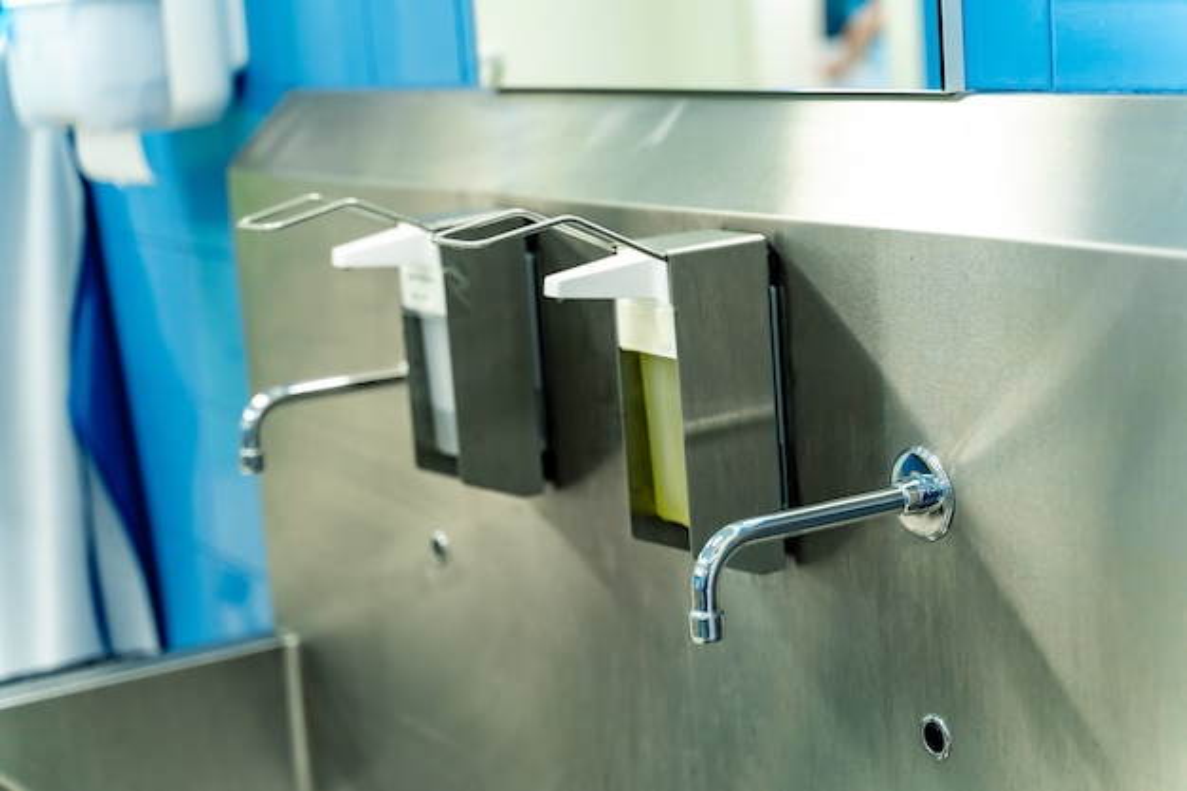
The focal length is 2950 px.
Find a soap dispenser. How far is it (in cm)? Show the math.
Pixel: (696, 382)
Opposite edges: (670, 238), (738, 568)
Apparent span = sqrt((738 - 670)^2 + (568 - 238)^2) = 337 px
True span: about 24.0 cm
Depth = focal length * true span / apparent span = 2950 * 24.0 / 337 = 210.1 cm
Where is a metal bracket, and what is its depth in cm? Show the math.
Pixel: (539, 226)
Opposite edges: (437, 232), (666, 255)
Apparent span = sqrt((666 - 437)^2 + (255 - 232)^2) = 230 px
True span: about 15.7 cm
Depth = focal length * true span / apparent span = 2950 * 15.7 / 230 = 201.4 cm
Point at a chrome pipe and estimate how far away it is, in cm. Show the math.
Pixel: (899, 497)
Opposite edges: (693, 585), (947, 475)
Apparent span = sqrt((947 - 693)^2 + (585 - 475)^2) = 277 px
True span: about 18.7 cm
Depth = focal length * true span / apparent span = 2950 * 18.7 / 277 = 199.2 cm
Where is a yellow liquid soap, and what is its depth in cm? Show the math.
Pixel: (666, 437)
Opposite edges: (655, 355), (675, 522)
Apparent span = sqrt((675 - 655)^2 + (522 - 355)^2) = 168 px
True span: about 12.2 cm
Depth = focal length * true span / apparent span = 2950 * 12.2 / 168 = 214.2 cm
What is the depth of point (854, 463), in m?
2.09
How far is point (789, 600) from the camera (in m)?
2.18
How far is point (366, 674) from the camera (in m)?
2.80
